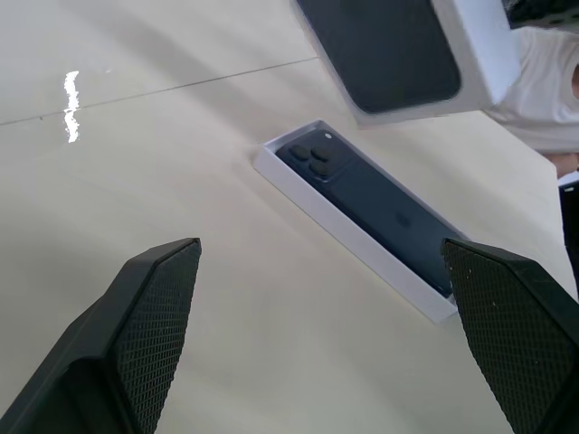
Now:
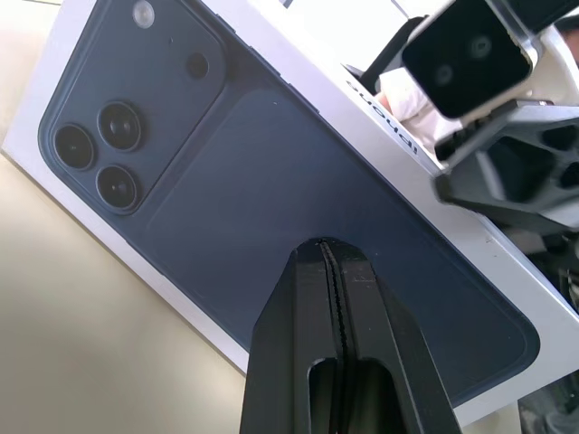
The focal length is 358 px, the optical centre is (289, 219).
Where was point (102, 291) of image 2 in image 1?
[284, 241]
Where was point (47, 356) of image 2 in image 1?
[268, 270]
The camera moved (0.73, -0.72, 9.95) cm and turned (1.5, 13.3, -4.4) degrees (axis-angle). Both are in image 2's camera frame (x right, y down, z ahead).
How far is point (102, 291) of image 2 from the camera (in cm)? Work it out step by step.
Match in image 1: (284, 241)
Lens distortion: small
Corrected for the turn = (284, 241) rotated by (-1.5, -13.3, 4.4) degrees = (197, 248)
Shift in x = 197 − 102 = 95 px
Pixels from centre = 197 − 289 = -92 px
Depth = (focal length × move right − pixels from centre × move ahead) / shift = (358 × 0.73 − (-92) × 9.95) / 95 = (261.34 − (-915.4)) / 95 = 1176.74 / 95 = 12.4 cm
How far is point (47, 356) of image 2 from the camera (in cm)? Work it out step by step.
Match in image 1: (268, 270)
Lens distortion: small
Corrected for the turn = (268, 270) rotated by (-1.5, -13.3, 4.4) degrees = (177, 277)
Shift in x = 177 − 47 = 130 px
Pixels from centre = 177 − 289 = -112 px
Depth = (focal length × move right − pixels from centre × move ahead) / shift = (358 × 0.73 − (-112) × 9.95) / 130 = (261.34 − (-1114.4)) / 130 = 1375.74 / 130 = 10.6 cm
